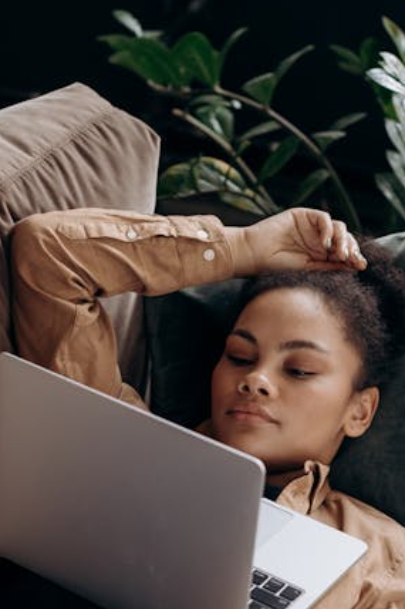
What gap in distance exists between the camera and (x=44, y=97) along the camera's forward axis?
174 cm

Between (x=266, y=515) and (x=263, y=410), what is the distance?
13cm

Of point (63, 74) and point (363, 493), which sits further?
point (63, 74)

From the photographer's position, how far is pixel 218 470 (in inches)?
42.2

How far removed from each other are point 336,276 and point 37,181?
0.37m

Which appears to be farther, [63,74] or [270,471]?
[63,74]

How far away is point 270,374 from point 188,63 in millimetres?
802

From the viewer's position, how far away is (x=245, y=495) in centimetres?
107

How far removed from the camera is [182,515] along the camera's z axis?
43.9 inches

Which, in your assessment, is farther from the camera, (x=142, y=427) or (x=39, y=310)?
(x=39, y=310)

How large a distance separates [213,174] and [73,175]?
0.59 m

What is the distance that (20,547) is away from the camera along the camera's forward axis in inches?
50.4

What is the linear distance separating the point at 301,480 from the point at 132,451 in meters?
0.37

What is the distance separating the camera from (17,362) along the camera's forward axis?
3.88 feet

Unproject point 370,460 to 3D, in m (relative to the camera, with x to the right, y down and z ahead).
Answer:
(0.20, 0.18, 1.55)

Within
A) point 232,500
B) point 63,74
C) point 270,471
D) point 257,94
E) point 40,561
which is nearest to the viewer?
point 232,500

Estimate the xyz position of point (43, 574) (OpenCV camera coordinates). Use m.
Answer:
(-0.16, 0.26, 1.28)

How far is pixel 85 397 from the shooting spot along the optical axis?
44.9 inches

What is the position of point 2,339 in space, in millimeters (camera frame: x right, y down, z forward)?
(-227, 39, 1488)

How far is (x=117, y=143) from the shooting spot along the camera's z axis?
169 cm

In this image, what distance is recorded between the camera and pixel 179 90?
7.11 feet

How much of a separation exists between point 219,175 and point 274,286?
67 cm

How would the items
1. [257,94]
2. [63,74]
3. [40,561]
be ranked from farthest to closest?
1. [63,74]
2. [257,94]
3. [40,561]
